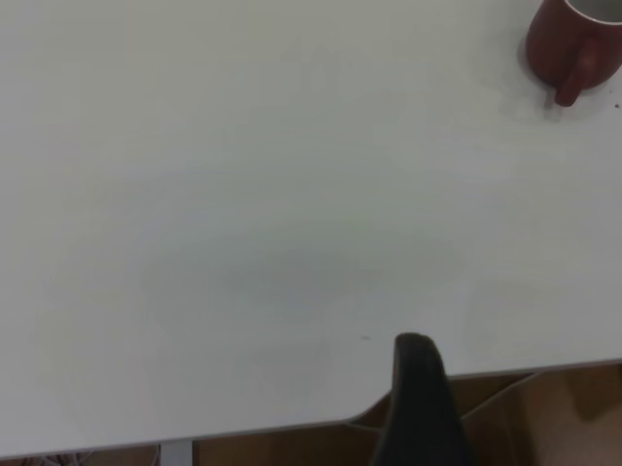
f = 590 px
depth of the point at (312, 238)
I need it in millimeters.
509 millimeters.
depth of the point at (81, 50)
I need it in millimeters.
587 millimeters.
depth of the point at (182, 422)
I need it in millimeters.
445 millimeters.
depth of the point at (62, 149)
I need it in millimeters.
540 millimeters.
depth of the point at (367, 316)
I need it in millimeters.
482 millimeters.
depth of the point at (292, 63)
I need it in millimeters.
588 millimeters.
